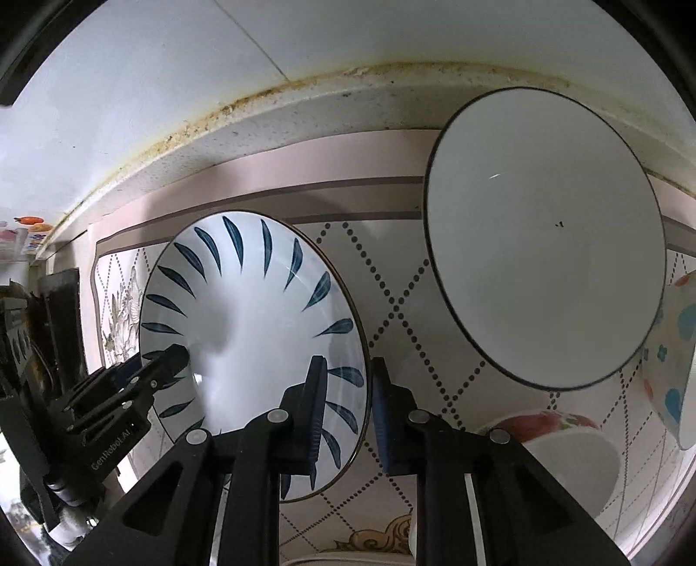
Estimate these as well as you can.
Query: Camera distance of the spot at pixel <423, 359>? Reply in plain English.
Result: The distance from the camera to the spot at pixel <423, 359> is 137 mm.
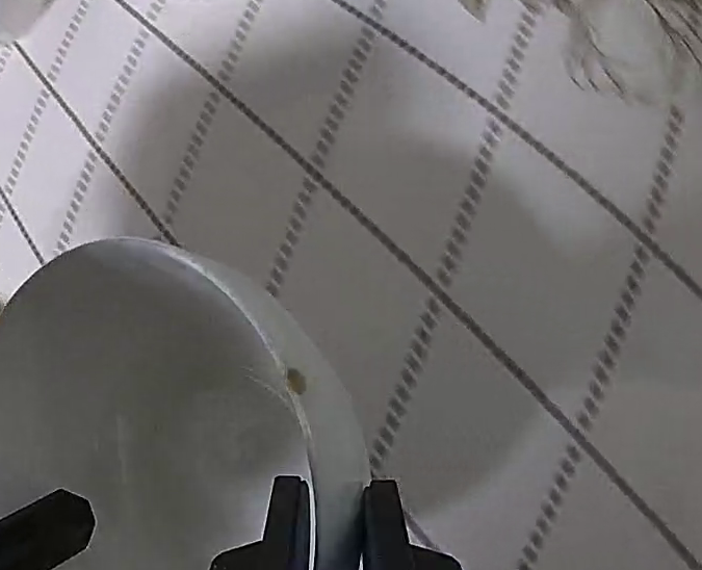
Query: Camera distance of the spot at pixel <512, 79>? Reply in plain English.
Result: The distance from the camera to the spot at pixel <512, 79> is 211 mm.
